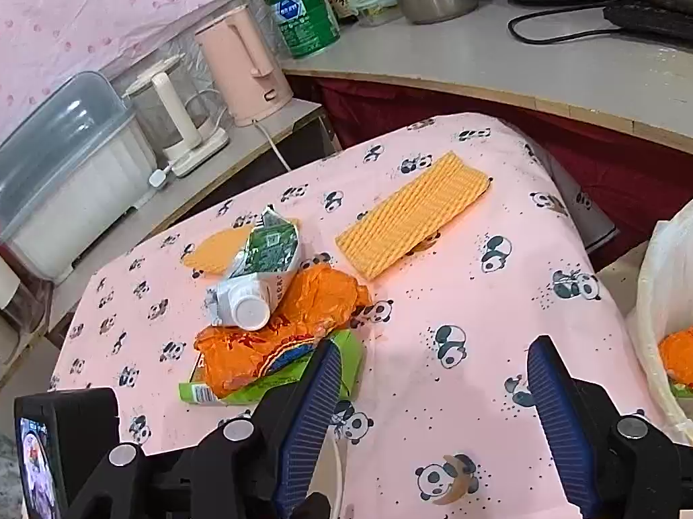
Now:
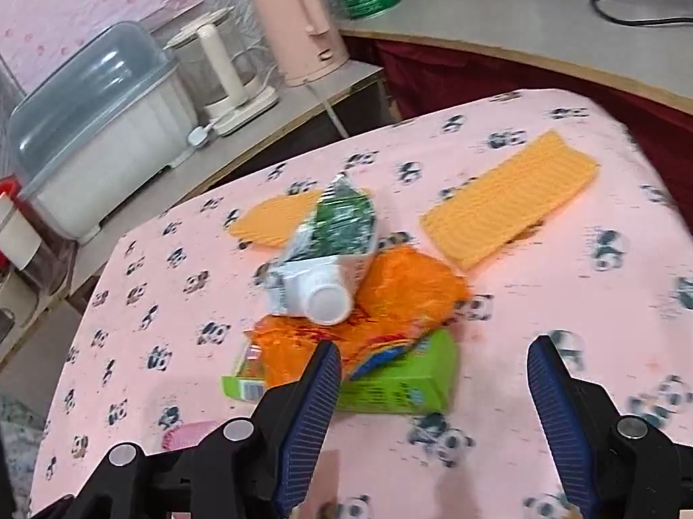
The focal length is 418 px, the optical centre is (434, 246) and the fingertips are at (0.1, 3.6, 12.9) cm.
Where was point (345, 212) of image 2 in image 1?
[273, 239]
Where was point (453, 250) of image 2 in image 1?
[360, 264]
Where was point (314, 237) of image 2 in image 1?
[248, 262]
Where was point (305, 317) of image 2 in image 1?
[236, 326]
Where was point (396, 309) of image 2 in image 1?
[308, 315]
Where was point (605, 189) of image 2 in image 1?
[496, 200]
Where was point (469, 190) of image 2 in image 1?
[377, 212]
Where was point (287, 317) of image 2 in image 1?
[222, 327]
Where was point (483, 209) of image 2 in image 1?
[388, 227]
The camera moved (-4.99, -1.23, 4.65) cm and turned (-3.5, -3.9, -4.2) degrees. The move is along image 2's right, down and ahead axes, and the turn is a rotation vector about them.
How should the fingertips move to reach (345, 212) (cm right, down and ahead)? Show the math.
Match in image 1: (273, 239)
Lens distortion: too large to triangulate
Depth by eye ≈ 32.8 cm
Right of the camera = (x − centre x) × depth ÷ focal length = (345 − 434) × 32.8 ÷ 418 = -7.0 cm
Down from the camera = (y − centre y) × depth ÷ focal length = (212 − 246) × 32.8 ÷ 418 = -2.7 cm
From the fingertips = (right, down, depth) − fingertips = (-7.0, -2.7, 32.8) − (0.1, 3.6, 12.9) = (-7.1, -6.3, 19.9) cm
Would the fingertips close on that exact spot? no
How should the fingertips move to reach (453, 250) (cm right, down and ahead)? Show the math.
Match in image 1: (360, 264)
Lens distortion: small
Corrected for the turn = (360, 264) rotated by (3.5, 3.9, 4.2) degrees = (389, 234)
Parallax in x = 389 − 453 = -64 px
Pixels from centre = 389 − 434 = -45 px
Depth = (focal length × move right − pixels from centre × move ahead) ÷ parallax = (418 × (-4.99) − (-45) × 4.65) ÷ (-64) = (-2085.82 − (-209.25)) ÷ (-64) = -1876.57 ÷ (-64) = 29.3 cm
Right of the camera = (x − centre x) × depth ÷ focal length = (453 − 434) × 29.3 ÷ 418 = 1.3 cm
Down from the camera = (y − centre y) × depth ÷ focal length = (250 − 246) × 29.3 ÷ 418 = 0.3 cm
From the fingertips = (right, down, depth) − fingertips = (1.3, 0.3, 29.3) − (0.1, 3.6, 12.9) = (1.2, -3.3, 16.4) cm
Would the fingertips close on that exact spot? no
